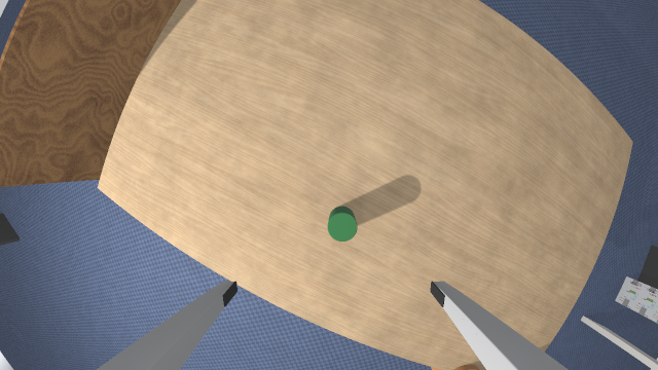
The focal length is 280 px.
Prompt: In this picture, how far from the camera is the spot at <345, 284>?
Response: About 431 mm.

Prompt: Sideways, where's the cylinder near <341, 224> compared to the fingertips?
Response: It comes to 10 mm right.

Prompt: Estimate how much forward motion is left before the fingertips come level with the cylinder near <341, 224>.
Response: Roughly 245 mm.

Prompt: Using the camera on my hand, how far up or down is the spot at <389, 344> from where I point?
Response: Jog 254 mm down.

